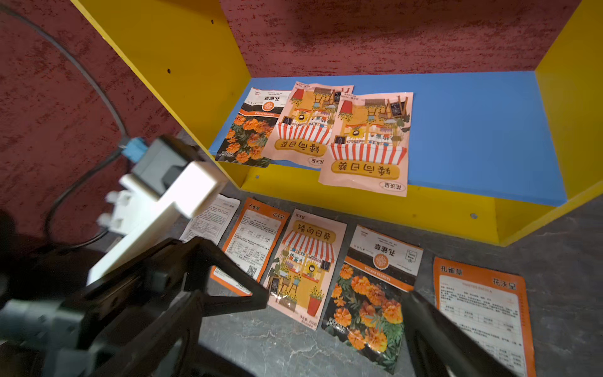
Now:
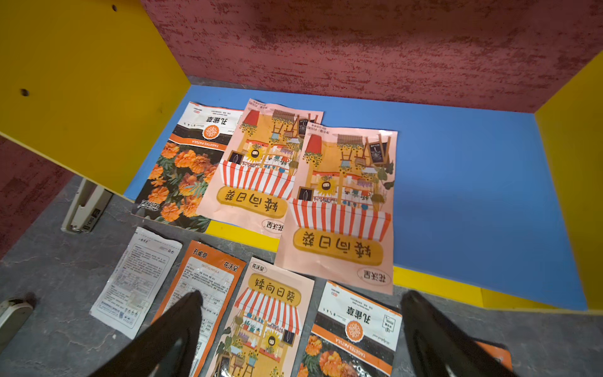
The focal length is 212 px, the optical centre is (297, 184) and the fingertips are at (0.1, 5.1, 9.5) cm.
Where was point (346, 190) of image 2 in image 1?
[371, 134]
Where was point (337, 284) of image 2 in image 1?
[366, 228]
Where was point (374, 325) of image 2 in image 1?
[398, 257]
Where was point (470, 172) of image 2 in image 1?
[473, 115]
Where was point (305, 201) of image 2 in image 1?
[340, 144]
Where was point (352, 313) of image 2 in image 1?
[379, 248]
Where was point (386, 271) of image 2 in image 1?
[401, 183]
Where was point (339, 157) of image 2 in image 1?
[366, 114]
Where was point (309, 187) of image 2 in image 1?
[342, 135]
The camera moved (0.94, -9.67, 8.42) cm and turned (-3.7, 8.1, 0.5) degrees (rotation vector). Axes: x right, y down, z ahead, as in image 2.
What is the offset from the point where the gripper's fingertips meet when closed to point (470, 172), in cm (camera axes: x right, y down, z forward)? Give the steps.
Same point in image 1: (473, 115)
Lens distortion: small, but non-square pixels can throw off triangulation
Depth by eye ≈ 23.0 cm
Right of the camera = (x − centre x) × depth ÷ focal length = (470 − 297) × 23.0 ÷ 212 = 18.8 cm
Down from the camera = (y − centre y) × depth ÷ focal length = (172 − 184) × 23.0 ÷ 212 = -1.3 cm
Offset = (right, down, depth) − fingertips = (18.8, -1.3, 23.0) − (0.1, 5.1, 9.5) = (18.7, -6.4, 13.5) cm
Between the fingers? no
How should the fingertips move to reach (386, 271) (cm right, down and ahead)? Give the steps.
Same point in image 1: (401, 183)
Lens distortion: small
Without the rotation = (401, 183) rotated by (3.7, -8.1, -0.5) degrees = (366, 169)
Disparity in y = 169 − 271 = -102 px
Pixels from centre = 169 − 184 = -15 px
Depth = (focal length × move down − pixels from centre × move ahead) ÷ disparity = (212 × (-9.67) − (-15) × 8.42) ÷ (-102) = (-2050.04 − (-126.3)) ÷ (-102) = -1923.74 ÷ (-102) = 18.9 cm
Right of the camera ≈ 7.9 cm
Down from the camera ≈ 7.2 cm
Offset = (right, down, depth) − fingertips = (7.9, 7.2, 18.9) − (0.1, 5.1, 9.5) = (7.8, 2.1, 9.4) cm
Between the fingers? no
